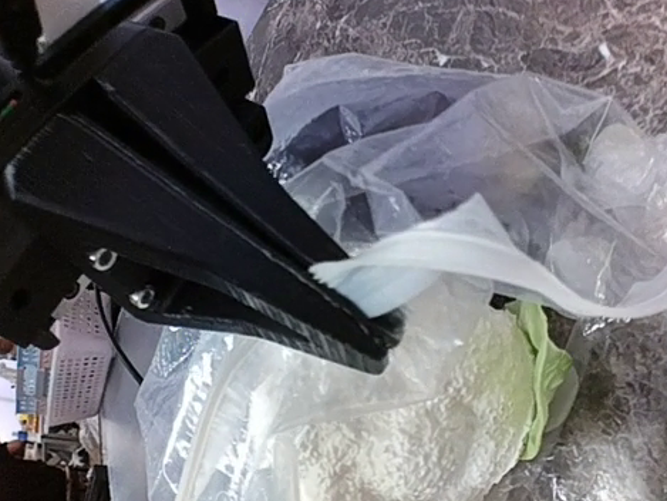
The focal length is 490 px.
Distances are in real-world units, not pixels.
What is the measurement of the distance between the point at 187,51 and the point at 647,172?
0.136m

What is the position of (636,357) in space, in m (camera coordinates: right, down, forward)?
(0.091, 0.031, 0.124)

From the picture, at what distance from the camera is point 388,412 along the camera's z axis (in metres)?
0.121

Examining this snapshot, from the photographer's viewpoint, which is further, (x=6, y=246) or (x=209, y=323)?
(x=209, y=323)

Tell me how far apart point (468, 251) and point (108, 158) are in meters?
0.065

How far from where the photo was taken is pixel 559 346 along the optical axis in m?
0.146

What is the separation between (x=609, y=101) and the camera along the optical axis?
0.150m

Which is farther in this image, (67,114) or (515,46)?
(515,46)

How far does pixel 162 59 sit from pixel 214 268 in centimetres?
4.6

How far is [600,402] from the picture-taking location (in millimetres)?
129

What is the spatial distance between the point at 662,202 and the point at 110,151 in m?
0.147

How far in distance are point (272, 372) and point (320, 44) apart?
0.302 metres

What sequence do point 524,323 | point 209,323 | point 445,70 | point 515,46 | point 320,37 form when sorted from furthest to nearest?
point 320,37 > point 445,70 > point 515,46 > point 524,323 > point 209,323

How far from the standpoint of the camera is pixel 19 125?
0.278 feet

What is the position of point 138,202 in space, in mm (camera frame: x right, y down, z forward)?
(-35, -9, 82)

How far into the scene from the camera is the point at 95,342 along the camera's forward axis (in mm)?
704

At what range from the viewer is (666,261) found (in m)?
0.119

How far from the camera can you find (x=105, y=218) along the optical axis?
0.080 meters

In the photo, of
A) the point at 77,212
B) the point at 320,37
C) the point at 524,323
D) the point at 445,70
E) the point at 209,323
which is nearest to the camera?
the point at 77,212

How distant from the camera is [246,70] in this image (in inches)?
5.45

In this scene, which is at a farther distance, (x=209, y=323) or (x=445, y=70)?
(x=445, y=70)

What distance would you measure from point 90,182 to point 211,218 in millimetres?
24

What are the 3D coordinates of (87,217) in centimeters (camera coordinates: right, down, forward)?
(-4.4, -0.6, 7.9)
